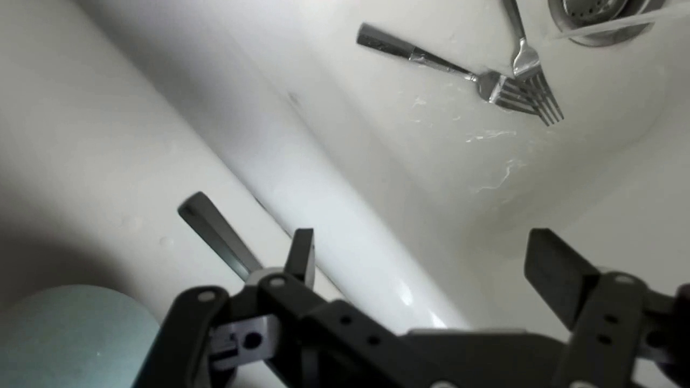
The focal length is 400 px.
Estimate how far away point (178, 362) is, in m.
0.084
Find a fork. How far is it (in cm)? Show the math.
Location: (528, 71)
Opposite edges: (513, 68), (539, 57)
Size in the image = √((539 - 513)² + (68 - 57)²) = 28 px
Actual size ≈ 2.6 cm
Depth = focal length × actual size / size in the image = 400 × 2.6 / 28 = 37.1 cm
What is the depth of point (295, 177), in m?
0.203
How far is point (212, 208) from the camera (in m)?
0.221
